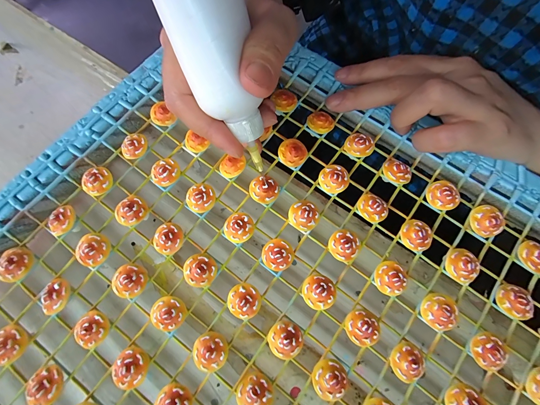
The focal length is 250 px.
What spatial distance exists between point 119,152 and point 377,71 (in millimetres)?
193

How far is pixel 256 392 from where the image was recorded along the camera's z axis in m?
0.136

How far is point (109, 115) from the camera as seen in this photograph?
190 millimetres

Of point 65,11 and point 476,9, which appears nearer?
point 476,9

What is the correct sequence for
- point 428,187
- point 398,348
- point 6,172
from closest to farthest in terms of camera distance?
point 398,348, point 428,187, point 6,172

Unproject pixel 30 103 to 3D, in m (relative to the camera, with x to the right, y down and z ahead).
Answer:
(-0.227, -0.093, 0.240)

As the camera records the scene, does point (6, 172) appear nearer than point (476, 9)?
No

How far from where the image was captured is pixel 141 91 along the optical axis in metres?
0.197

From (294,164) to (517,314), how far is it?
156mm

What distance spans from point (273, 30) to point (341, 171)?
3.67 inches

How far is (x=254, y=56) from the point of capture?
10.9 cm

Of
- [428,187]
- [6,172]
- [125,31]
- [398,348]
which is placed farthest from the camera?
[125,31]

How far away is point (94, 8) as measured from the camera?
145.1 cm

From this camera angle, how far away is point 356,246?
0.522ft

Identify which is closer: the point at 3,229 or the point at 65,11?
the point at 3,229

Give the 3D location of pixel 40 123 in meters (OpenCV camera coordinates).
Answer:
(-0.212, -0.072, 0.234)

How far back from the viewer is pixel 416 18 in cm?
17.6

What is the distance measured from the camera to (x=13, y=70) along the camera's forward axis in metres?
0.252

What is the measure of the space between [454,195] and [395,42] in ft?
0.493

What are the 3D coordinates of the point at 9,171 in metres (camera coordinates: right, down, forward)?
(-0.227, -0.027, 0.221)

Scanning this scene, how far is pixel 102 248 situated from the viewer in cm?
15.8

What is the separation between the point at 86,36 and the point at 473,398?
6.382 feet

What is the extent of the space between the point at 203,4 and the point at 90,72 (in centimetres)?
22.0
